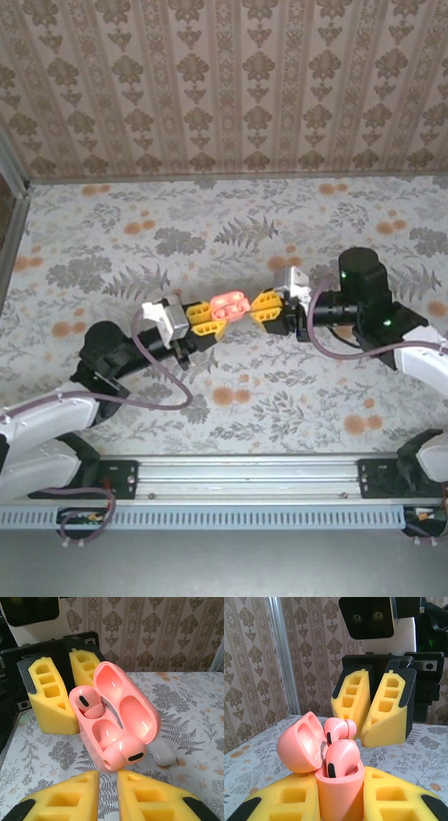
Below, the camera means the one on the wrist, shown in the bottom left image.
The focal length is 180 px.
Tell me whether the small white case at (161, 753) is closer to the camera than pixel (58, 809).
no
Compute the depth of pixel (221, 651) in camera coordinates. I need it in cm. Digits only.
74.5
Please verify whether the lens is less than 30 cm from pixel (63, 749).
no
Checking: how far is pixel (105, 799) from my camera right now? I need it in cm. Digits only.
31.1
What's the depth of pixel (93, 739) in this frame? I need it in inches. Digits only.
4.0
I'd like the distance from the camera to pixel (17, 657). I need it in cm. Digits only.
15.2
